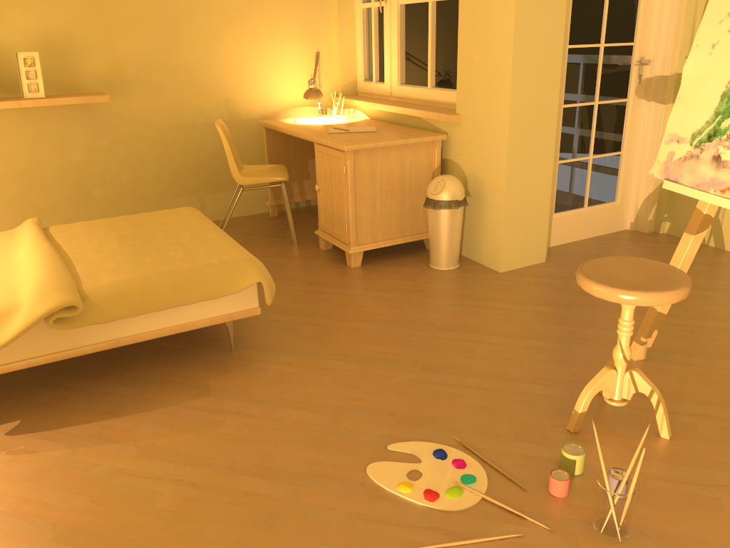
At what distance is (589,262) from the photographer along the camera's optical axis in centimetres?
214

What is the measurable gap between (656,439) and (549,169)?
1.83 metres

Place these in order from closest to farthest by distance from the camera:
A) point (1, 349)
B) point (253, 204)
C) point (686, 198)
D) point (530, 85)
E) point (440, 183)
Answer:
point (1, 349)
point (530, 85)
point (440, 183)
point (686, 198)
point (253, 204)

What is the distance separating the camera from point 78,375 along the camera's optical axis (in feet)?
8.56

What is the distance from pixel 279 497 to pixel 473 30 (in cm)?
263

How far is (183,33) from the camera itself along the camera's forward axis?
427 centimetres

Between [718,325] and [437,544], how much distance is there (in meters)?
1.94

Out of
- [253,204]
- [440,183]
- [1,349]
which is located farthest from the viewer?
[253,204]

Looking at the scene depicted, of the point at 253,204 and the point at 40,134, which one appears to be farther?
the point at 253,204

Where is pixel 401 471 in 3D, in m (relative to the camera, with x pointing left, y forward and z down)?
(-0.12, 1.98, 0.62)

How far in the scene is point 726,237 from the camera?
384cm

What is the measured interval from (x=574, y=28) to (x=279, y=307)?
2281mm

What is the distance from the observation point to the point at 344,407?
234 cm

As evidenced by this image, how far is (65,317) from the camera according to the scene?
227 cm

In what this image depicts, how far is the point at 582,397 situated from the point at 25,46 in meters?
3.76

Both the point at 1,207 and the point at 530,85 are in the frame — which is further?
the point at 1,207

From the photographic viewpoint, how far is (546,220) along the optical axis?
3.65 m

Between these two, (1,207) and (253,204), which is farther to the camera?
(253,204)

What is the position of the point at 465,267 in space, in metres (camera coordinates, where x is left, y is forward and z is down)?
(-0.59, 3.70, -0.04)

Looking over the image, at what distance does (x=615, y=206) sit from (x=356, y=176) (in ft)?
5.96

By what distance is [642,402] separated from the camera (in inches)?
91.4

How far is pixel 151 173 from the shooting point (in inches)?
175

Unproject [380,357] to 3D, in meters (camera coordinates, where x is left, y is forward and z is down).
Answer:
(-0.07, 2.70, 0.35)
